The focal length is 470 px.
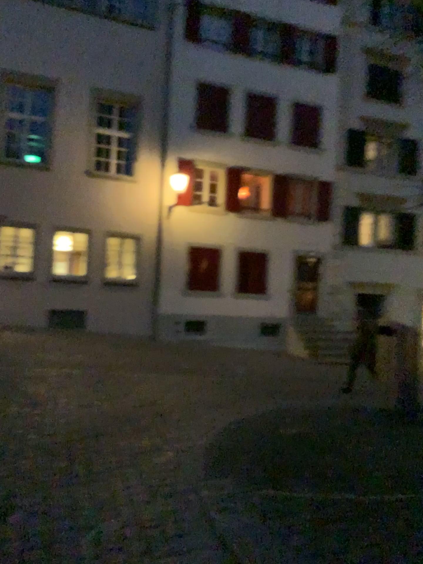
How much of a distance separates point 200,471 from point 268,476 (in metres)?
0.50

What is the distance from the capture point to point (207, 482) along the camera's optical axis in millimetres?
3238

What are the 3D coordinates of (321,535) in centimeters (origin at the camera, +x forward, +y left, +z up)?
(248, -58, -136)

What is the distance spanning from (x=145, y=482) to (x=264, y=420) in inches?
70.5

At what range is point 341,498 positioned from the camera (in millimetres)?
3035

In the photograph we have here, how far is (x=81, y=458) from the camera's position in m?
3.64

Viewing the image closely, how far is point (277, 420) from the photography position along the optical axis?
484 cm

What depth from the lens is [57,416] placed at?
459 centimetres

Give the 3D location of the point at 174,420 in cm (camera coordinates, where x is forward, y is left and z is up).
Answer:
(485, 37, -148)

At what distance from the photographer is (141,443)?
4141 millimetres

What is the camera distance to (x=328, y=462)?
12.4ft

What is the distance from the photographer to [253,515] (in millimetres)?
2666

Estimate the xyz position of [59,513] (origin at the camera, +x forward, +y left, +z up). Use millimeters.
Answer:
(2734, 873, -1371)

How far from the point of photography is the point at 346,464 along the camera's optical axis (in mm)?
3744
